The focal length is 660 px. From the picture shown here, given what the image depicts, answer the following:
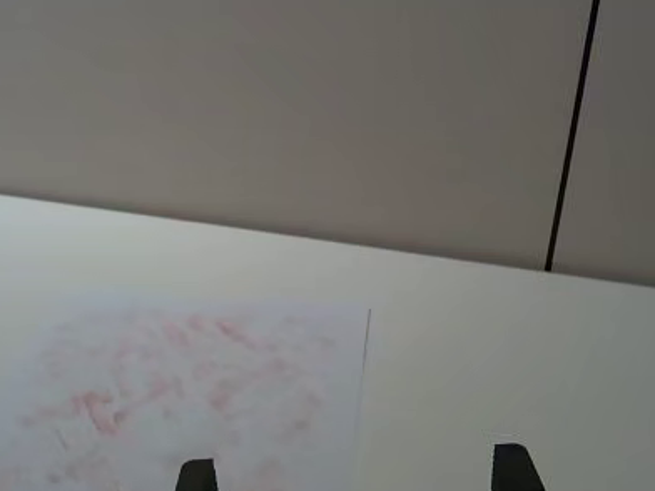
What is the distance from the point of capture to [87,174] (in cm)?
58.8

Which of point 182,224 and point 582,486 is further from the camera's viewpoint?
point 182,224

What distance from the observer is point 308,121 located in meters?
0.52

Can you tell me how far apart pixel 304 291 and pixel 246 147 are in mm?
145

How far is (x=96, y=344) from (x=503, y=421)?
0.807 ft

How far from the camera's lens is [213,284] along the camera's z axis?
472 millimetres

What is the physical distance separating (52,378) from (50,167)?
0.919 feet

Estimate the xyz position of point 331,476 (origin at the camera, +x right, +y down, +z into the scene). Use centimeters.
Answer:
(0.2, 11.1, 30.8)

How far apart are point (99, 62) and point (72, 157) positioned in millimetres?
90

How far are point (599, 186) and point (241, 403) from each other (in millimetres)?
310

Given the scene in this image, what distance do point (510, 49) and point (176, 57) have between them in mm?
253

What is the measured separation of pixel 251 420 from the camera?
13.53 inches

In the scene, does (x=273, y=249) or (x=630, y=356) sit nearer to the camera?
(x=630, y=356)

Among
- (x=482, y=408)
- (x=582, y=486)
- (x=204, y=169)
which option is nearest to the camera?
(x=582, y=486)

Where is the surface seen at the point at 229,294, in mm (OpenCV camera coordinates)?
(-68, 35, 458)

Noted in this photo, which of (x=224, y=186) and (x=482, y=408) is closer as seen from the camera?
(x=482, y=408)

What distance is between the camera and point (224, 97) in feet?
1.74

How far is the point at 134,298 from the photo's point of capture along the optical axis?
45.3 cm

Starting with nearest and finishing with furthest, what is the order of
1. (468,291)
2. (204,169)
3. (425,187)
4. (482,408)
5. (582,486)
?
(582,486), (482,408), (468,291), (425,187), (204,169)

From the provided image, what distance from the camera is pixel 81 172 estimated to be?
1.932 ft

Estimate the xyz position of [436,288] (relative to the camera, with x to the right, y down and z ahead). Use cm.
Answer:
(7.9, 3.1, 47.2)

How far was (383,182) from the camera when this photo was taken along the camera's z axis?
527 millimetres

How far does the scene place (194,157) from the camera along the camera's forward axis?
1.829 ft
